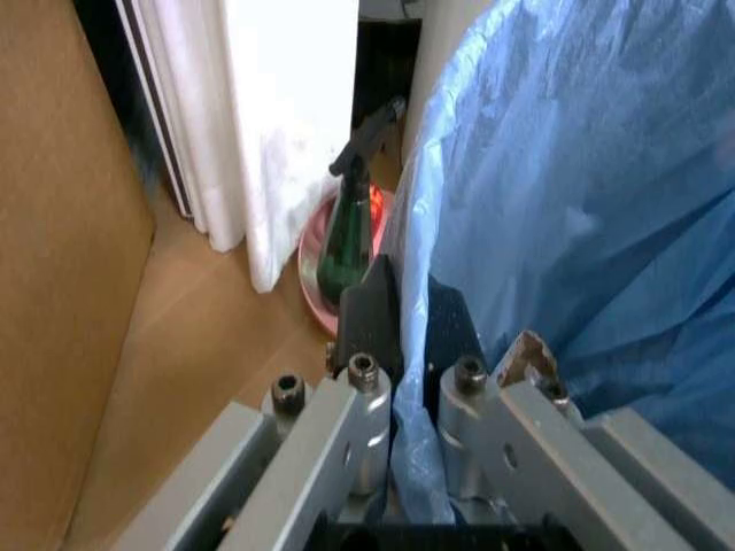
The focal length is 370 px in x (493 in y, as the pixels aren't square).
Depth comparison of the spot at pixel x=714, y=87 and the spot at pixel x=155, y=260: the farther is the spot at pixel x=155, y=260.
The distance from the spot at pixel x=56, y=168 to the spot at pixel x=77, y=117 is 4.7 centimeters.
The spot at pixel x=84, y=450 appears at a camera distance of 39.6 centimeters.
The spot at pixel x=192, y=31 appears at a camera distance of 33.9 centimeters.
